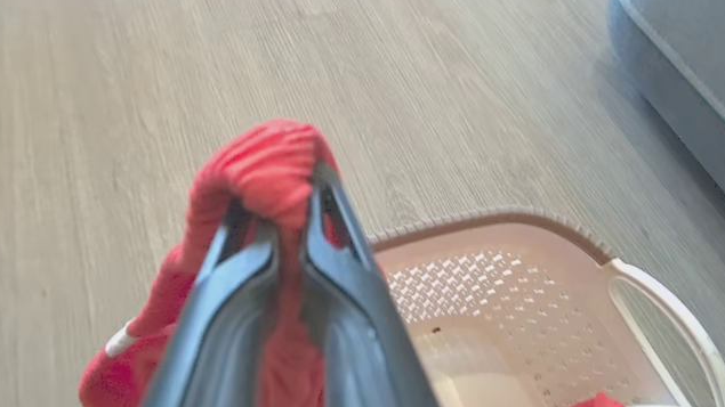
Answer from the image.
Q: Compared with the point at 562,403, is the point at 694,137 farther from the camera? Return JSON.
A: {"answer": true}
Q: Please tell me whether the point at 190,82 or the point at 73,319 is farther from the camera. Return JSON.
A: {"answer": "point at 190,82"}
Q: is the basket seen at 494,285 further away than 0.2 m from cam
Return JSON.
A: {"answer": true}
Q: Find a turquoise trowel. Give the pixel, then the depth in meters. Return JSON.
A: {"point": null, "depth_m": null}
